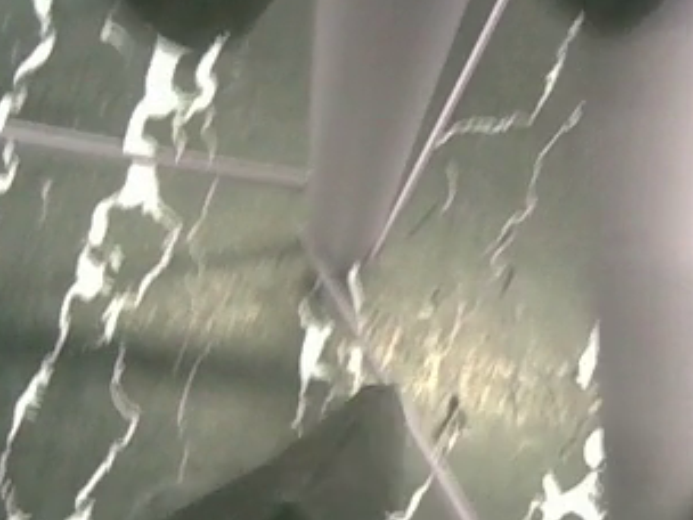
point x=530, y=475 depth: 29.7 cm.
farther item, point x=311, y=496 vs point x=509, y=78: Point x=509, y=78.
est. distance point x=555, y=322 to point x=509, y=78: 8.1 cm.
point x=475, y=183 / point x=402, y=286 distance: 4.1 cm.
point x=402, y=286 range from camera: 30.6 cm.
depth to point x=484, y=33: 32.4 cm.
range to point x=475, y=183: 31.4 cm.
